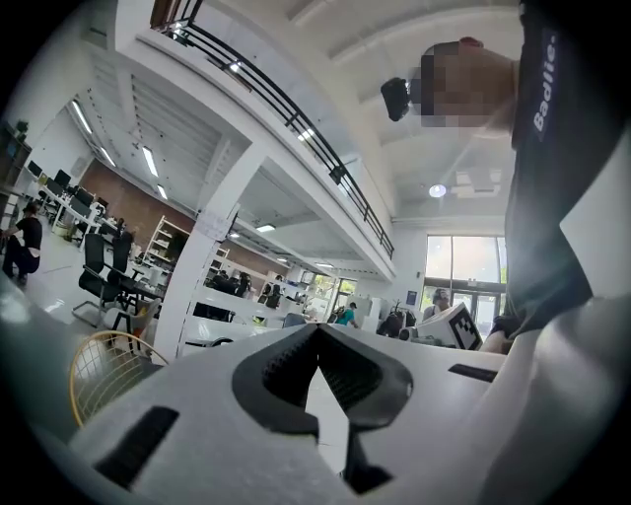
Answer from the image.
Range to the spot at pixel (301,256), in centimeters? Round it. Just the number.
Answer: 198
Need depth of the spot at pixel (445,197) from the camera. Report lengths in centimeters. Round it. Just the number.
Answer: 448
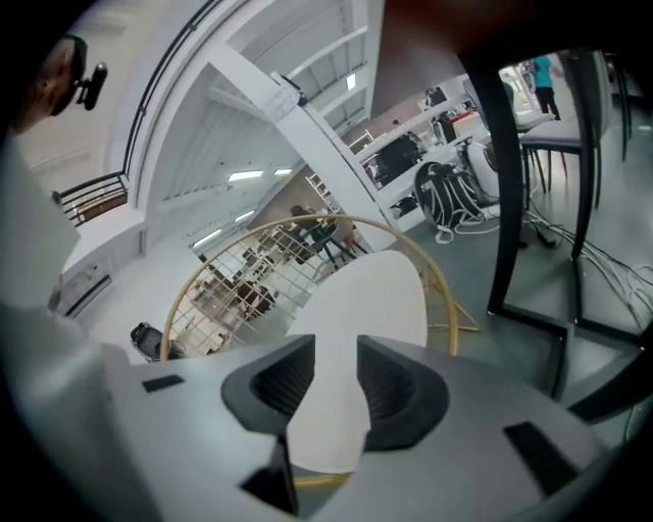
Range to the spot at pixel (282,183), in centimeters? Round it. Just the number.
Answer: 529
Need depth of the spot at pixel (452,289) from the camera. Report lengths in centimeters. Round it. Just the number.
Answer: 60
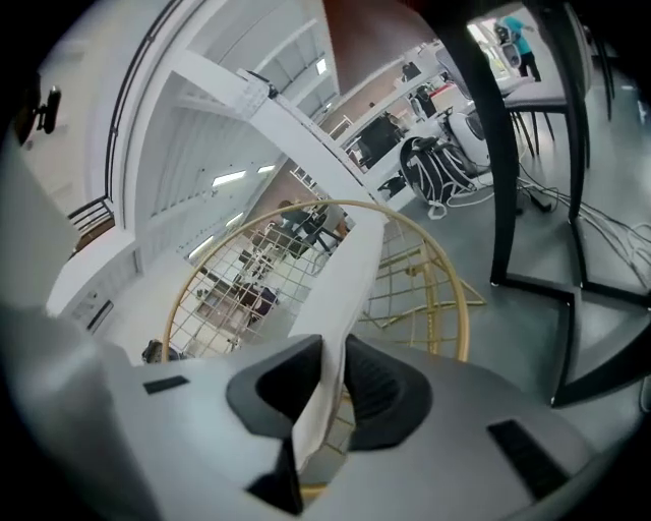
Range to the spot at pixel (393,146), in centimeters? Round it. Just the number.
Answer: 177
Need depth of the spot at pixel (369,199) from the camera. Report lengths in centimeters. Round it. Just the number.
Answer: 108
